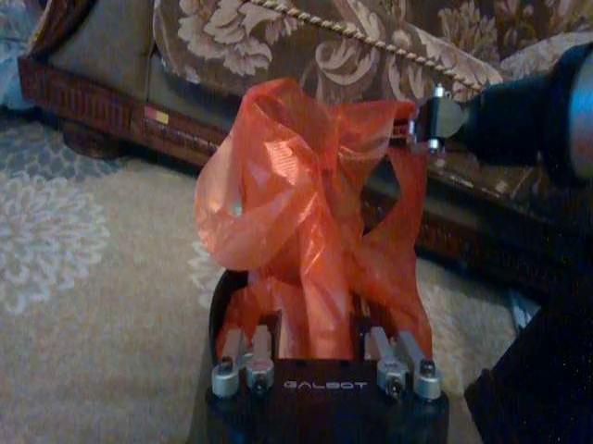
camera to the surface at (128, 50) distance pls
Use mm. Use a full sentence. The distance from the camera to the surface at (128, 50) is 672 mm.
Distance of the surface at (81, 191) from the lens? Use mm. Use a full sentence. The surface at (81, 191) has a depth from the camera of 700 mm.
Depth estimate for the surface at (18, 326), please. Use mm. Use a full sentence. The estimated depth of the surface at (18, 326) from the camera is 469 mm.
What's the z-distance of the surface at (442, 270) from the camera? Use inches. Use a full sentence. Seen from the camera, the surface at (442, 270) lies at a depth of 40.3 in.
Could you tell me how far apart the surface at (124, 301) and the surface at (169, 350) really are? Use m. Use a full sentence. From the surface at (124, 301) to the surface at (169, 350) it is 0.116 m.
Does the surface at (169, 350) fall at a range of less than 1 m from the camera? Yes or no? Yes
